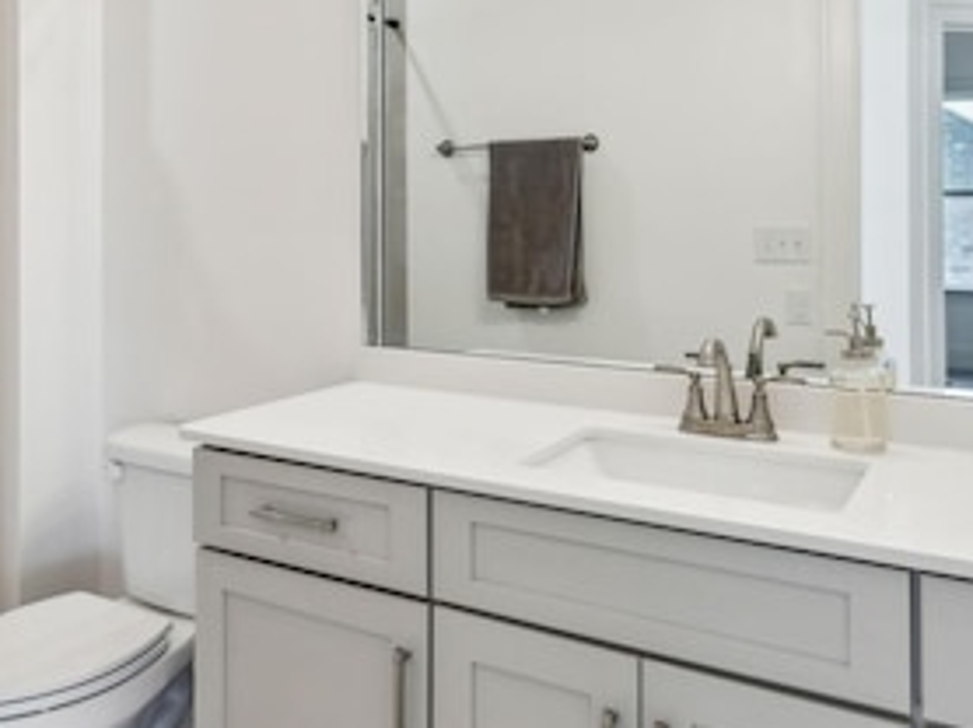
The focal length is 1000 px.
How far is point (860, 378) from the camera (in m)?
1.475
